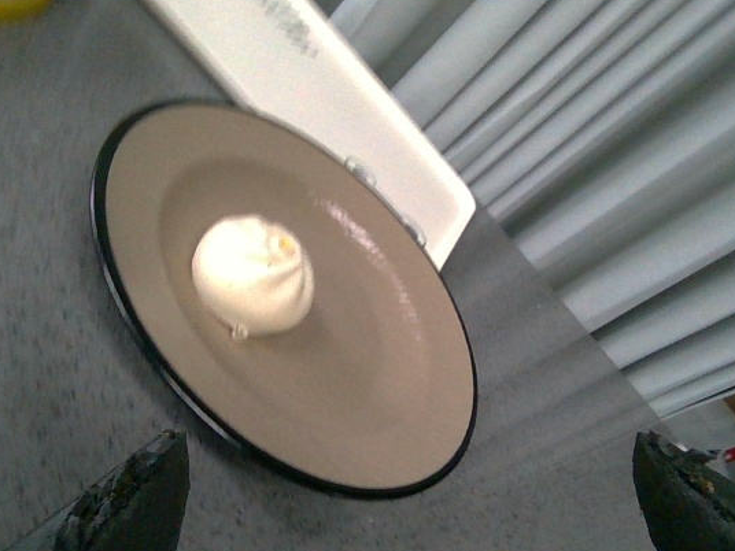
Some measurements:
Operator: Within 4 centimetres, is the end effector aimed at the plate at (357,402)? Answer yes or no.
Robot: No.
